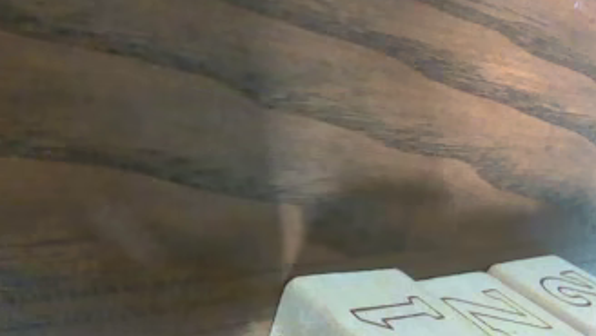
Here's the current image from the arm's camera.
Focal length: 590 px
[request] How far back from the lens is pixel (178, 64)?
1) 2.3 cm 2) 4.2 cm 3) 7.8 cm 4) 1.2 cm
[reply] 3)
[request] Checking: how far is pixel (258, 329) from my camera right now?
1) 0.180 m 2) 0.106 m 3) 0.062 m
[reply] 2)
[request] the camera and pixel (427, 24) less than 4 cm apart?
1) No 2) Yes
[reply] 1)
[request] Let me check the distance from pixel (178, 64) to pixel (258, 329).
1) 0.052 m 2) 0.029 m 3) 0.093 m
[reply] 1)
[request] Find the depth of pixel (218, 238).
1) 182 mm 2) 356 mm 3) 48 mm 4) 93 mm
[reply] 4)
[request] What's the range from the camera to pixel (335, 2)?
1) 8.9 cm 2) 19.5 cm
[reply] 1)
